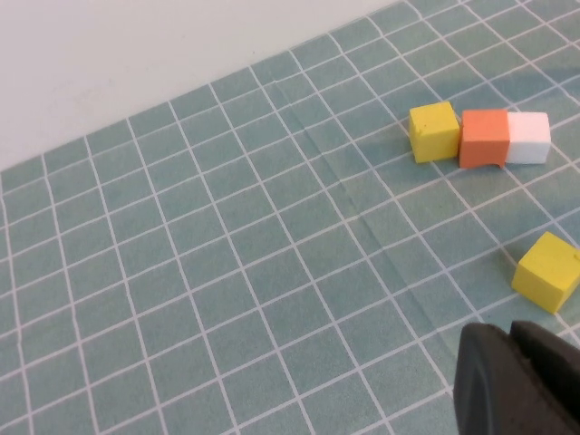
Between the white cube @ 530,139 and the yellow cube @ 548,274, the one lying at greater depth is the white cube.
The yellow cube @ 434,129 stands 4.3cm high.
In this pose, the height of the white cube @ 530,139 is 3.4cm.
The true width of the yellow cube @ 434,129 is 4.4cm.
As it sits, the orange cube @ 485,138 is 4.2cm tall.
